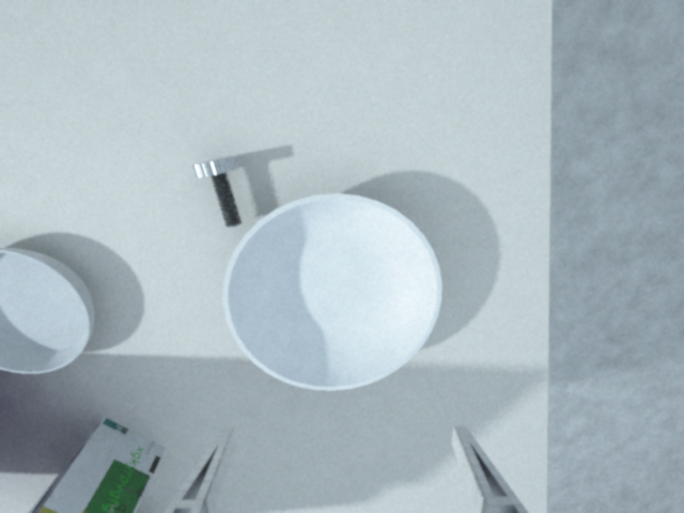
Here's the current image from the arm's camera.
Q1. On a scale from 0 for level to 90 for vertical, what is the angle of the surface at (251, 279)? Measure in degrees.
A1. Around 42 deg

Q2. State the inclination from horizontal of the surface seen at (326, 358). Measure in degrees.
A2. Around 43 deg

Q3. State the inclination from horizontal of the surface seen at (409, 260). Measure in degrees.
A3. Around 43 deg

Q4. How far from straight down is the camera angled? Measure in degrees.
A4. Around 21 deg

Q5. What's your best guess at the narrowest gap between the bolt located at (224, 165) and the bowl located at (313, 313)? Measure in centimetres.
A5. Around 1.1 cm

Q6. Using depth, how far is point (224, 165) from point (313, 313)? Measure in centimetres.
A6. Around 11.1 cm

